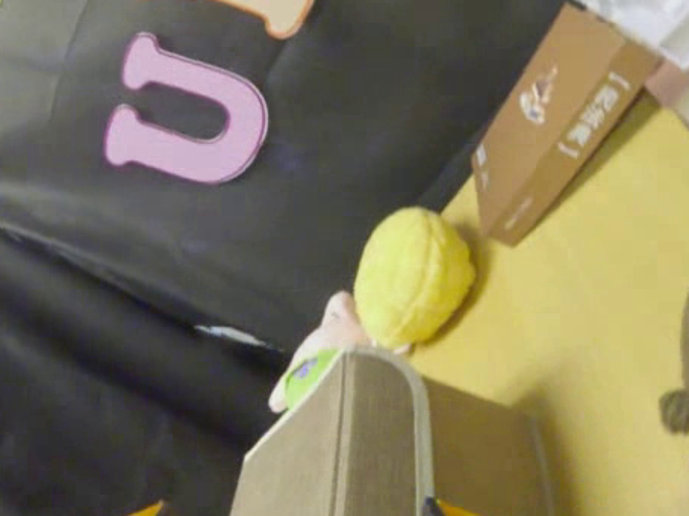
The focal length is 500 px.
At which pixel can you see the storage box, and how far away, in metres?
(491,460), 0.284 metres

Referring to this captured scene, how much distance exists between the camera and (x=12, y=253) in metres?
1.01

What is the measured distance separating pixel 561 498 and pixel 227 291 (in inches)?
37.89

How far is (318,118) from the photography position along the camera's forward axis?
870 millimetres

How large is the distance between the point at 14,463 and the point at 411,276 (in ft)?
2.37

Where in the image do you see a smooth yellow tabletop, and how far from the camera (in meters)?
(657,256), 0.329 meters

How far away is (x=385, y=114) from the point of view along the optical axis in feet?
2.79

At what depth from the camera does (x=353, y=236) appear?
3.373ft

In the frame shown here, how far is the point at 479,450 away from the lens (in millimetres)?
285

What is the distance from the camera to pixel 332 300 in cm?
78.9

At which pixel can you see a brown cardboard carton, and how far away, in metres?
[559, 129], 0.424 metres

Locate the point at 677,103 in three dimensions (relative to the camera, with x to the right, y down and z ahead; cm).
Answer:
(26.8, -15.3, 31.7)

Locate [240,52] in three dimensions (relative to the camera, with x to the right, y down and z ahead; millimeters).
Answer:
(-173, -421, 793)

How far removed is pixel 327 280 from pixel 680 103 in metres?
0.88

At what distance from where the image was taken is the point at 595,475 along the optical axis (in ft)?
0.92

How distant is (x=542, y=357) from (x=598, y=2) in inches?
17.01

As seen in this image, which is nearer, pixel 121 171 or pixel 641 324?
pixel 641 324

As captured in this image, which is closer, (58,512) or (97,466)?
(58,512)

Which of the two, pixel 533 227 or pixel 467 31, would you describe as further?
pixel 467 31

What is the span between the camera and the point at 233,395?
991mm
